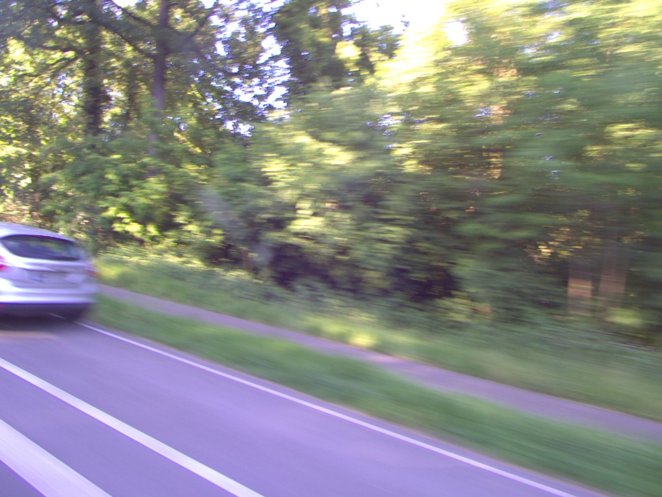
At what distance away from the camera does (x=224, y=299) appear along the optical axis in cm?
1130

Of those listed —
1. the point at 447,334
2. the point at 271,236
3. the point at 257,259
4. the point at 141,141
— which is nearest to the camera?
the point at 447,334

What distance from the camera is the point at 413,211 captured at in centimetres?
1168

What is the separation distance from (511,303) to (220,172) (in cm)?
1037

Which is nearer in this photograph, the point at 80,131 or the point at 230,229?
the point at 230,229

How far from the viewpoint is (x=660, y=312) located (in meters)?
8.71

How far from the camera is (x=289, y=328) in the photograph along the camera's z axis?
9.62 metres

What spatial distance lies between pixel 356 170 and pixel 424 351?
4438mm

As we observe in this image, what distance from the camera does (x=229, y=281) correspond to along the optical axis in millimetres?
11937

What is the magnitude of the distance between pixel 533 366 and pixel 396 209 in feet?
13.5

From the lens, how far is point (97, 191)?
614 inches

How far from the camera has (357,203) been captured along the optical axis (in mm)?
9771

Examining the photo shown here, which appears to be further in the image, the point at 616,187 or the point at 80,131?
the point at 80,131

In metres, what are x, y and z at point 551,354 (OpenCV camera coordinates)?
(3.91, 1.81, 7.44)

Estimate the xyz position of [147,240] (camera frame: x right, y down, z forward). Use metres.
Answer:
(-7.48, -0.30, 16.24)

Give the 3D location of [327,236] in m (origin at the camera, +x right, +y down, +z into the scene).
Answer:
(-0.09, -0.29, 10.22)

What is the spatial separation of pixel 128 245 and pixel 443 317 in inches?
497

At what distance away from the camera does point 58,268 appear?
226 inches

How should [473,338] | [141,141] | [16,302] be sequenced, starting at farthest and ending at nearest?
[141,141]
[473,338]
[16,302]

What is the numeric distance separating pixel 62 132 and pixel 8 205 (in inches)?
212

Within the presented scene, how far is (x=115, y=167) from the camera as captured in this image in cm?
1563

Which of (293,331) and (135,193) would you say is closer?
(293,331)

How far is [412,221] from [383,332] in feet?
9.47
